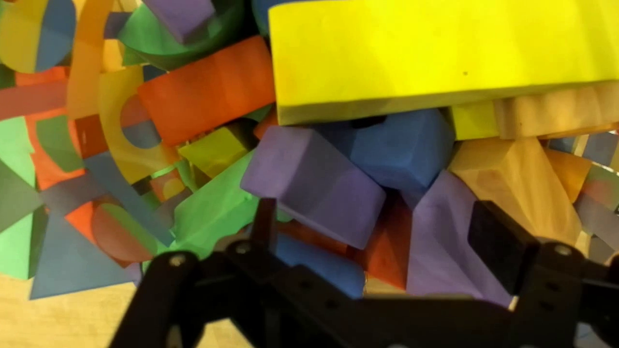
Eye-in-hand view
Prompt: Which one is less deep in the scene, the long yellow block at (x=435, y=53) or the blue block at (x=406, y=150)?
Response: The long yellow block.

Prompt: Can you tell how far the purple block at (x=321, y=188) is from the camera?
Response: 6.9 inches.

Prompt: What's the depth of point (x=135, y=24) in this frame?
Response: 7.1 inches.

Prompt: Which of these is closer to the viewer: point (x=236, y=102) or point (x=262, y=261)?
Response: Point (x=262, y=261).

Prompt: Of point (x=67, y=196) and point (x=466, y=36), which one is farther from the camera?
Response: Point (x=67, y=196).

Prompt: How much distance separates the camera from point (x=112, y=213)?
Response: 7.0 inches.

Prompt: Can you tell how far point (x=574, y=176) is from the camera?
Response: 8.1 inches.

